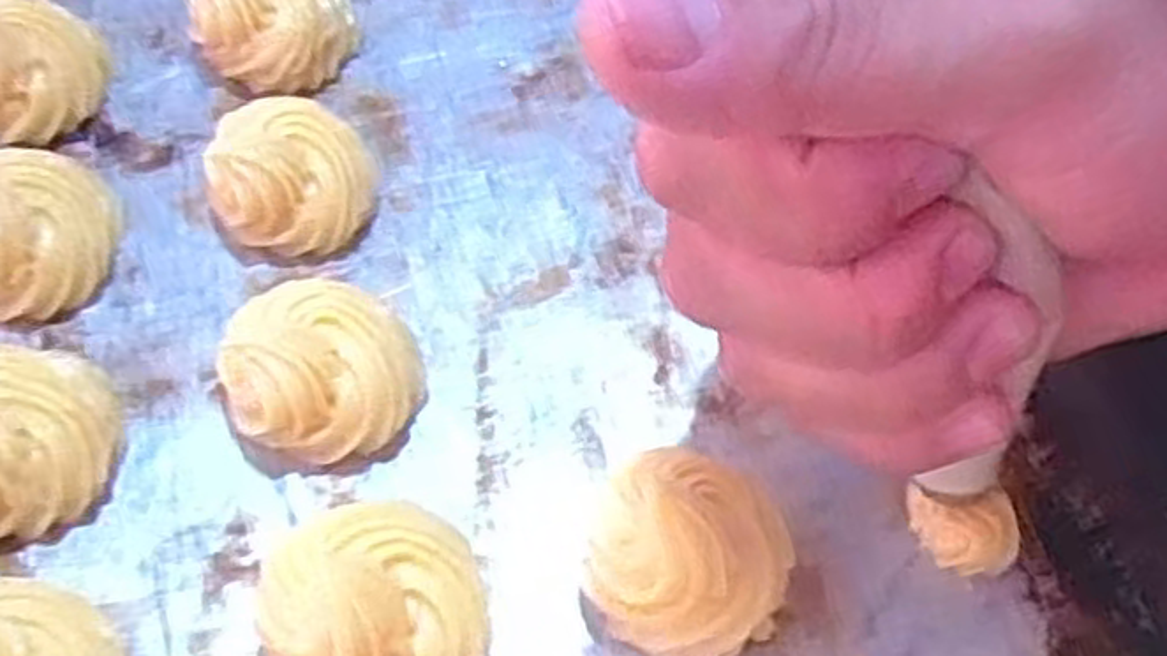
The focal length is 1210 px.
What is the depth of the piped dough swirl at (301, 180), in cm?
28.0
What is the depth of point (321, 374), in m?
0.237
